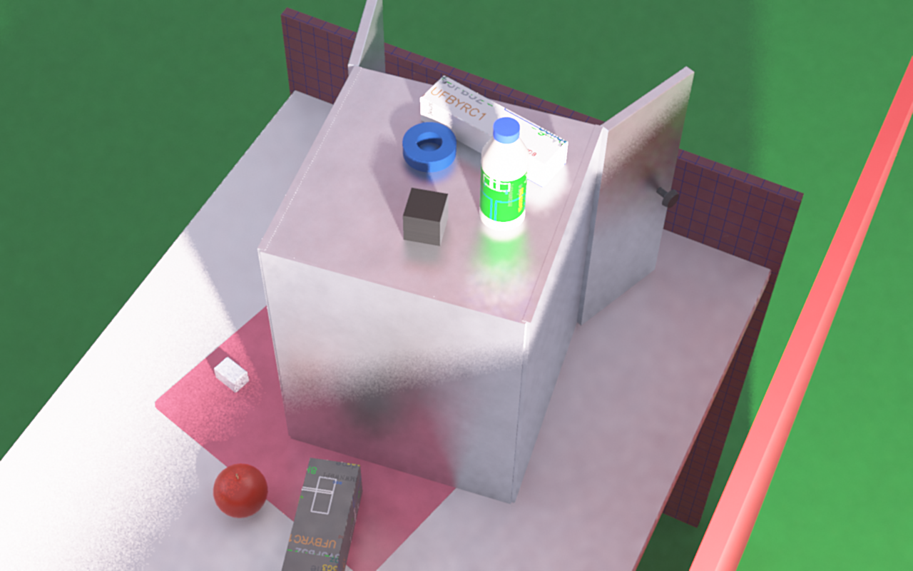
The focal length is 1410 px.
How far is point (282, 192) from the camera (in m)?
2.258
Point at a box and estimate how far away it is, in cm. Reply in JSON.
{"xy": [478, 125], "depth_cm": 171.2}
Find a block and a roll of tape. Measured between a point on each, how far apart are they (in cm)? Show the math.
Block: pixel (425, 216), depth ≈ 162.2 cm
Roll of tape: pixel (429, 158), depth ≈ 171.0 cm
Gap in the image plane ≈ 7.5 cm
Depth gap = 171.0 − 162.2 = 8.8 cm
Total distance = √(gap in the image plane² + depth gap²) = √(7.5² + 8.8²) = 11.6 cm
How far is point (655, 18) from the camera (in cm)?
374.9
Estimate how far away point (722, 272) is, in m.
2.169
